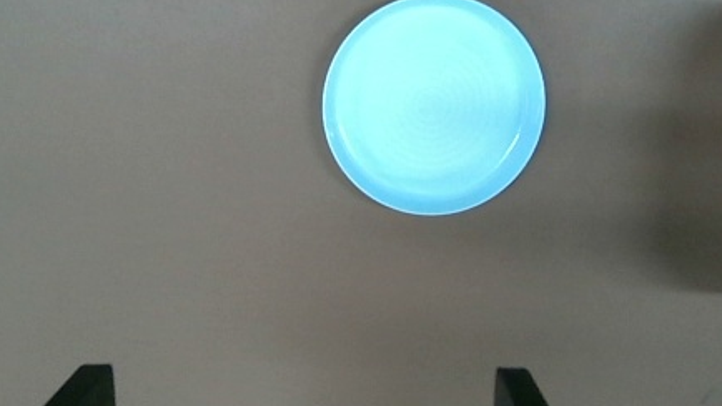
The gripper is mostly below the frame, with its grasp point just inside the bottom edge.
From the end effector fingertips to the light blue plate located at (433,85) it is 41.4 cm.
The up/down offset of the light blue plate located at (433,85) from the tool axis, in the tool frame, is 9.1 cm up.
